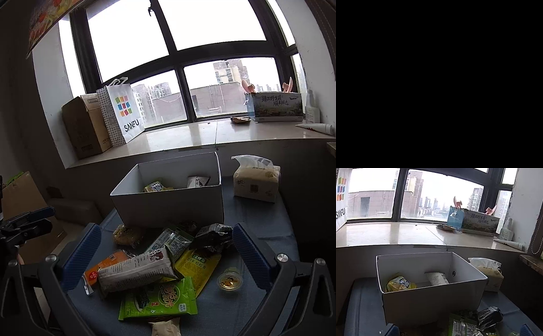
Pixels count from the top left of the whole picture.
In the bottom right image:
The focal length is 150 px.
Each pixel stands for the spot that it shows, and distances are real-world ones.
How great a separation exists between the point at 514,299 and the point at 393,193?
1.190 m

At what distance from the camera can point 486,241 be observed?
851mm

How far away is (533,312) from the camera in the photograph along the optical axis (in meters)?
1.134

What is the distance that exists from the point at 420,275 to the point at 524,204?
820mm

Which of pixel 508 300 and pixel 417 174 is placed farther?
pixel 417 174

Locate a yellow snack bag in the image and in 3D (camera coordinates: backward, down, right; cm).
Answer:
(399, 284), at (-42.3, 9.3, -12.2)

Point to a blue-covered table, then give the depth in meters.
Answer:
[366, 331], 0.294 meters

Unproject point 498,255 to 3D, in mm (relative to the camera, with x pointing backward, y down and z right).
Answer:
(-730, 12, 310)

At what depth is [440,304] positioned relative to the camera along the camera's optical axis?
13.76 inches

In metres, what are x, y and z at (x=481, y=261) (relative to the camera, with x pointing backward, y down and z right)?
(-0.546, 0.036, 0.163)

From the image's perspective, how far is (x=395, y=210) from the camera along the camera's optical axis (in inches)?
39.90

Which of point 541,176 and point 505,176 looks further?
point 505,176

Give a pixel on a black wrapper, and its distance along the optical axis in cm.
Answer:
[489, 315], 33.5 cm

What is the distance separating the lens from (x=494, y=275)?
1.739ft

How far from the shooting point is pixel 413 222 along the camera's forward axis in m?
1.059

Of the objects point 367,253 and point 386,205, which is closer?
point 367,253

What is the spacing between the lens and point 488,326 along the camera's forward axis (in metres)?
0.318

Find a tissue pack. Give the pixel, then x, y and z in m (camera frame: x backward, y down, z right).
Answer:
(489, 272), at (-0.541, 0.077, 0.196)

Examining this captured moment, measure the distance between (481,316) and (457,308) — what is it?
7.5cm

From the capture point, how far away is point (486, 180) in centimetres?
113.0

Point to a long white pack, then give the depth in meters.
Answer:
[438, 278], 0.482 meters

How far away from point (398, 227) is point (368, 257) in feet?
1.227

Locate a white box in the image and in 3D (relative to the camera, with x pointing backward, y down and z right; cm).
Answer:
(435, 300), at (-33.8, 11.7, -1.2)
